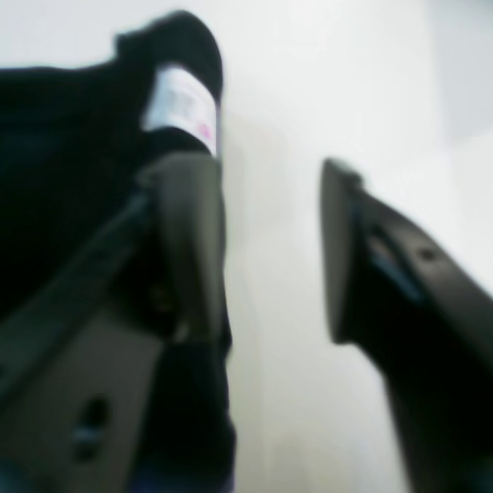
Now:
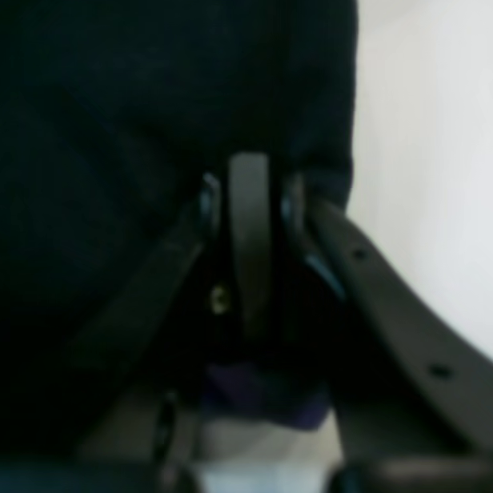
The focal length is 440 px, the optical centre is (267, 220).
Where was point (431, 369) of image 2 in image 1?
on the gripper
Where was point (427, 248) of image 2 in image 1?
[300, 396]
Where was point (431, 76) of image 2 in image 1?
[305, 270]
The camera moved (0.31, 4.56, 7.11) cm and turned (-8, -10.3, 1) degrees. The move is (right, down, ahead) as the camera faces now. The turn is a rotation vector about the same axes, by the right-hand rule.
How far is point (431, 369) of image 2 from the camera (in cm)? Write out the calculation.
Same point in image 1: it moves with the camera, so can't triangulate
Depth by eye: about 5.6 cm
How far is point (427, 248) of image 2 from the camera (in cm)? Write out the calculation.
Same point in image 1: (300, 396)
Lens distortion: small
With the camera's turn undone = (300, 396) rotated by (8, 10.3, -1) degrees = (381, 331)
Shift in y = 331 - 248 = 83 px
Pixels from centre = 331 - 220 = 111 px
Depth = (focal length * move down - pixels from centre * move ahead) / shift = (440 * 4.56 - 111 * 7.11) / 83 = (2006.4 - 789.21) / 83 = 1217.19 / 83 = 14.7 cm
